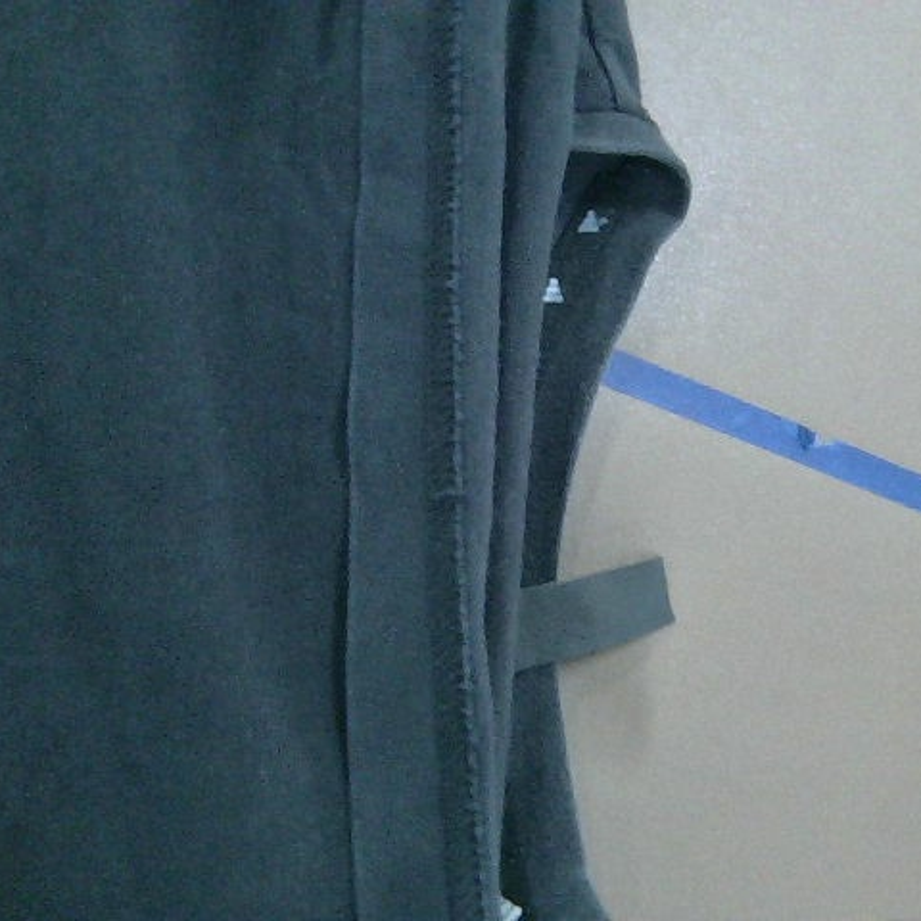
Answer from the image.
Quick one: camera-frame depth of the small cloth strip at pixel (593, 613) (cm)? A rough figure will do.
It's about 19cm away.
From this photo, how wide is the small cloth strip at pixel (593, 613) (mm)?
Around 17mm across.
